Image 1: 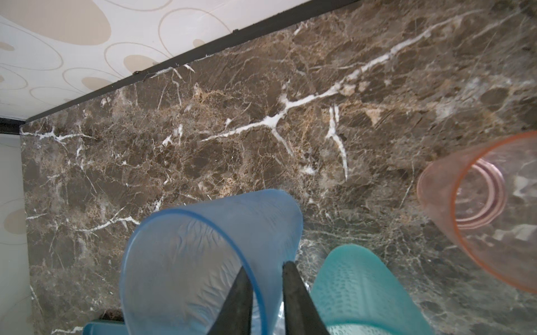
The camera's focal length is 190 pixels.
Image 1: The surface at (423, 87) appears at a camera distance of 167mm.
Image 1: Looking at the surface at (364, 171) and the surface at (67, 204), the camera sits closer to the surface at (364, 171).
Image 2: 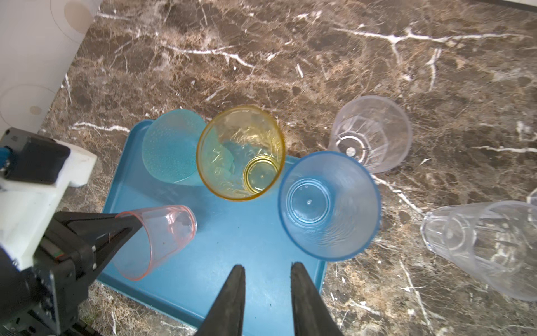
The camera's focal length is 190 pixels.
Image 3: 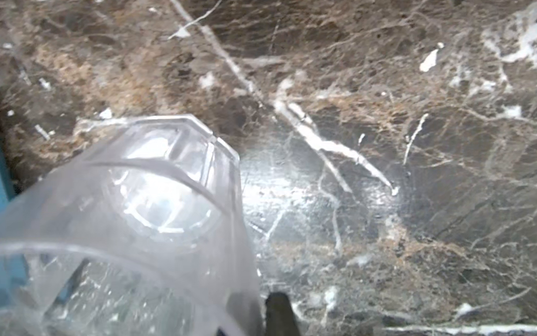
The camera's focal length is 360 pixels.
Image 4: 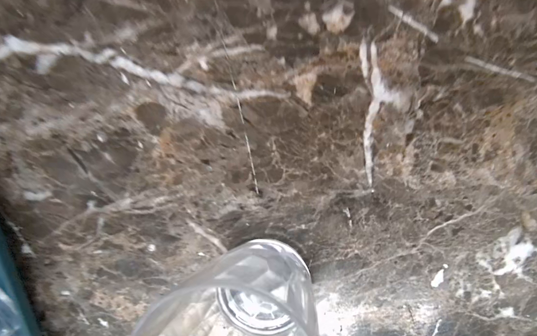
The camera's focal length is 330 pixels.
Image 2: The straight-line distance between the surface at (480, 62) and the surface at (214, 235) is 485mm.
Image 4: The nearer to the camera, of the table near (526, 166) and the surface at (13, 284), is the table near (526, 166).
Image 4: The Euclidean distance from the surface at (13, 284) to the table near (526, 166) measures 294mm.
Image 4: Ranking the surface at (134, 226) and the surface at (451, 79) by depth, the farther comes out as the surface at (134, 226).
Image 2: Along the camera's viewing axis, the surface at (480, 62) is 289mm out.
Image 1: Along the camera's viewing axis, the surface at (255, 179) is 224mm out.
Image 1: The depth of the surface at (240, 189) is 232mm.
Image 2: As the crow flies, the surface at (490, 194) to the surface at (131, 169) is 568mm.
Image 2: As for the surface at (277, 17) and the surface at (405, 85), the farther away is the surface at (277, 17).
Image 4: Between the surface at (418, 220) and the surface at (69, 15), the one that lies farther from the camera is the surface at (69, 15).
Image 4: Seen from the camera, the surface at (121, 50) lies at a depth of 198mm.
